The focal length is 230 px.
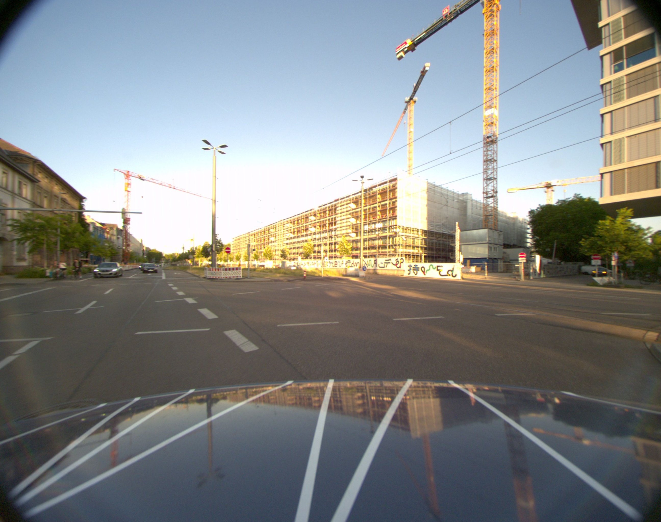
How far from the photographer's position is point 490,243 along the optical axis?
43705mm

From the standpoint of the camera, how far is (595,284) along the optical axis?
21.5 metres

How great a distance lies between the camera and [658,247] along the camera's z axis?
1913 cm

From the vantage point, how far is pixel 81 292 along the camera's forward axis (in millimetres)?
12925

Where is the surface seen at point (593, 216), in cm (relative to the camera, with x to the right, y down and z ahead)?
(7382, -1322, 6556)

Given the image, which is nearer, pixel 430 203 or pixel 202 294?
pixel 202 294

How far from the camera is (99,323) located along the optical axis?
643 cm

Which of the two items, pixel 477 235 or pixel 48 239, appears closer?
pixel 48 239

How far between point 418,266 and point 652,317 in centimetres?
2722

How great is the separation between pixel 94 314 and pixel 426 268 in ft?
109

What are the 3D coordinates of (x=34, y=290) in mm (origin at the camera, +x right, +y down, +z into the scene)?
(-17956, 1641, 14007)

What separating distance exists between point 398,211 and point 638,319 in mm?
43984

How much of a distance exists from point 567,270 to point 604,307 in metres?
51.6

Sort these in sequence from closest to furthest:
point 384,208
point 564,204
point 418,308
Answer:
point 418,308 < point 384,208 < point 564,204

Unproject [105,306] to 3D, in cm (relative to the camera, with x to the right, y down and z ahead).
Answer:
(-863, 164, 883)

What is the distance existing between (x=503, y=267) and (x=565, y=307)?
153 feet

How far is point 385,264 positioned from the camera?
40.4 m

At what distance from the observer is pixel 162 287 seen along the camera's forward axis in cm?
1582

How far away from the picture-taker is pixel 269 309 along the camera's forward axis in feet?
26.5

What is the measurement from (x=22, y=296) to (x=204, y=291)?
8.32 metres

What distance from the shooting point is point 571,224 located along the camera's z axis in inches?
2484

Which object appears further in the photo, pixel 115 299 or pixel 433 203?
pixel 433 203

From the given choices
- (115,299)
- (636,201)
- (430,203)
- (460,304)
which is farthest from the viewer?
(430,203)
